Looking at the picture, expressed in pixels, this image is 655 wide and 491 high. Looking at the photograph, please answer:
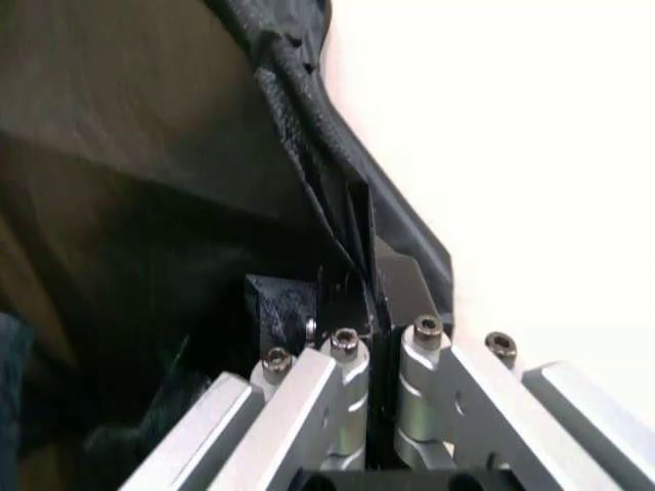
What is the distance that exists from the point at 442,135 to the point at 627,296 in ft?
0.61

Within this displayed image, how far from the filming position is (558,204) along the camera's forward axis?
25.9 cm

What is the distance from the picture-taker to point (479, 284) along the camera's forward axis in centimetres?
27.6

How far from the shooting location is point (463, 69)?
24.4 centimetres

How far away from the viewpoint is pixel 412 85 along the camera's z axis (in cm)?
24.8

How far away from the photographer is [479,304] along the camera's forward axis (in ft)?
0.92

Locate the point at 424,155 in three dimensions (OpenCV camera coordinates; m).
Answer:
(0.078, -0.052, 0.258)

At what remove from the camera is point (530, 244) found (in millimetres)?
267

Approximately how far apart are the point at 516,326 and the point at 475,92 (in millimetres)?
150

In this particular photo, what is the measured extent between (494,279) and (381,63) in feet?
0.52

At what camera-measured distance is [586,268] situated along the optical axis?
0.881ft

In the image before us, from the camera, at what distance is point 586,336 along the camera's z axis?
280 millimetres

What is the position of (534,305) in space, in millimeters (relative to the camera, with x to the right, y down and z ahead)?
(177, 37, 277)

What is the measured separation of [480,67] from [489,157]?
5.0 cm

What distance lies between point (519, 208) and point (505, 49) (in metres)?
0.09

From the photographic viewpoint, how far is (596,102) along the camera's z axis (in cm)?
24.3

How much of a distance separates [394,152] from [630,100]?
0.566 ft

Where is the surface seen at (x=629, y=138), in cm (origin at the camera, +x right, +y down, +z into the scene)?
(22.9, -6.0, 24.7)
